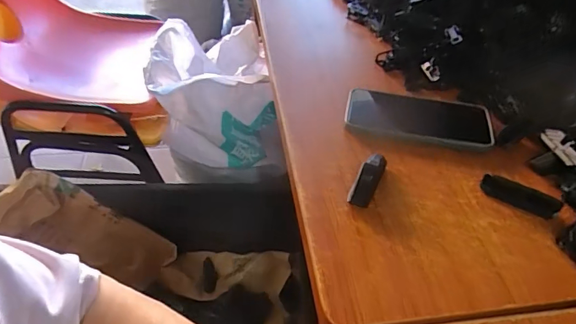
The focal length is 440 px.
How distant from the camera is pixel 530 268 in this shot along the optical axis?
0.387 m

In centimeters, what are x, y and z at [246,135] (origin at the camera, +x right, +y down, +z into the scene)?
(-8.4, -5.4, 87.8)

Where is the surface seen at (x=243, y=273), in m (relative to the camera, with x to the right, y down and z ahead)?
(-0.091, 0.227, 0.885)

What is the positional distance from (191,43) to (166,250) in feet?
1.368

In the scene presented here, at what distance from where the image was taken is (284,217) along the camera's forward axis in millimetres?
878

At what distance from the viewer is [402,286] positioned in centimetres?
36.5

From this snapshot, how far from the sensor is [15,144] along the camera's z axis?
908 mm

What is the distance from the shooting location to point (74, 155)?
920mm

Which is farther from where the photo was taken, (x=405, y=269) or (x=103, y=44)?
(x=103, y=44)

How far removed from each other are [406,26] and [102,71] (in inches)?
26.84

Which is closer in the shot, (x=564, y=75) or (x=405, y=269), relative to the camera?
(x=405, y=269)

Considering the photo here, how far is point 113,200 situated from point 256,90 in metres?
0.357

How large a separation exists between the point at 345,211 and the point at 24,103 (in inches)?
27.11

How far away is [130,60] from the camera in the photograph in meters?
0.986

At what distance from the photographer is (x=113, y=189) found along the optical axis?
2.702ft

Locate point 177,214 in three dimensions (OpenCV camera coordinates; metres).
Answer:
(-0.225, 0.107, 0.883)

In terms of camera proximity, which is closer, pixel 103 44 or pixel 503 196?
pixel 503 196

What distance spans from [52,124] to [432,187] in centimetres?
79.9

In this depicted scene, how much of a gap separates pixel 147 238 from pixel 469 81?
2.129 ft

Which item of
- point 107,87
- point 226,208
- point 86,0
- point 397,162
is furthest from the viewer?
point 86,0

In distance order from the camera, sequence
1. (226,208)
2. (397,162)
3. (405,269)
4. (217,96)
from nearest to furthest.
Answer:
(405,269), (397,162), (217,96), (226,208)

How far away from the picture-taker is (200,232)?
0.923m

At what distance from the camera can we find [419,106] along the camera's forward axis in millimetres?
563
